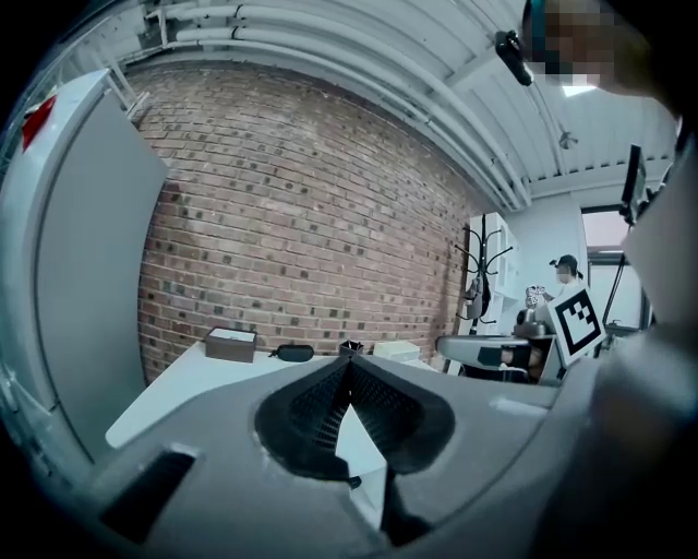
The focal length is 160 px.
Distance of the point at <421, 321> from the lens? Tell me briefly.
Close to 112.8 cm.

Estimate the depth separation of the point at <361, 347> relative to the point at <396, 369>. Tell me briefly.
The point at <361, 347> is 64.2 cm farther back.

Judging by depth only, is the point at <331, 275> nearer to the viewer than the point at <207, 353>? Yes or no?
no

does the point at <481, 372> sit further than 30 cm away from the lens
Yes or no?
no

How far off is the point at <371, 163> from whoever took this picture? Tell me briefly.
92.4 cm or so.

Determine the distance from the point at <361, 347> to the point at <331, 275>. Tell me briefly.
approx 38.5 cm

